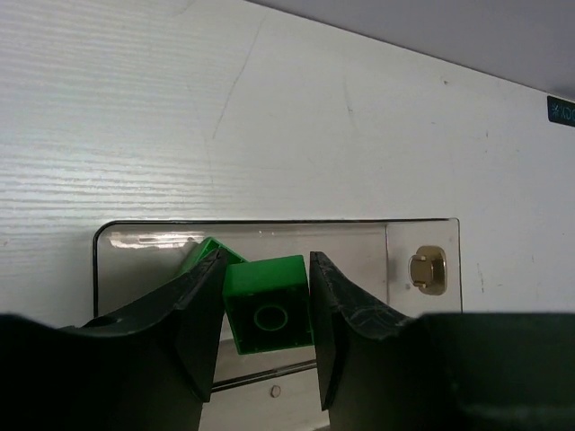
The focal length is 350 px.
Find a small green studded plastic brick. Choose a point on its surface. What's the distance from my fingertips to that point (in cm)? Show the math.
Where the fingertips would meet: pixel (268, 258), depth: about 14.9 cm
Small green studded plastic brick: pixel (266, 292), depth: about 12.9 cm
Ahead = object depth - fingertip depth = 12.9 - 14.9 = -2.0 cm
Right of the fingertips: about 0.0 cm
Down from the fingertips: about 1.0 cm
Straight-line distance = sqrt(ahead^2 + right^2 + down^2) = sqrt((-2.0)^2 + 0.0^2 + 1.0^2) = 2.2 cm
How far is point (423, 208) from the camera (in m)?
0.33
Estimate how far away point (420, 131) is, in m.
0.33
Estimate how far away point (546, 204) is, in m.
0.44
